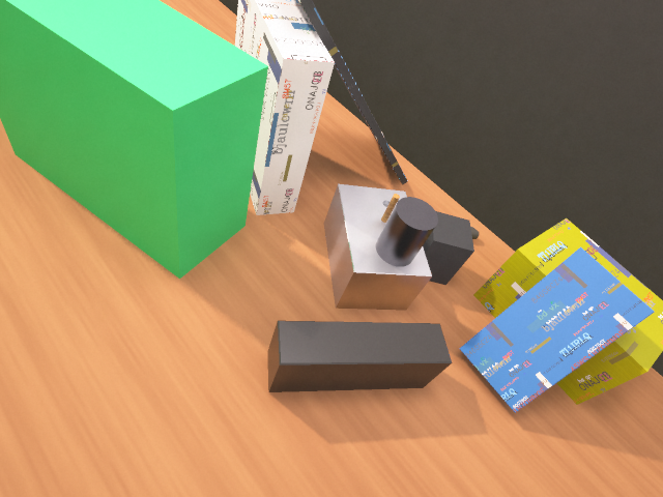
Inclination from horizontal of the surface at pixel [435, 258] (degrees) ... 90°
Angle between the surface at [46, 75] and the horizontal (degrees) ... 90°
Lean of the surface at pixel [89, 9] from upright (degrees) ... 90°
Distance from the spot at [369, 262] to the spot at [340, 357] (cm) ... 7.6 centimeters
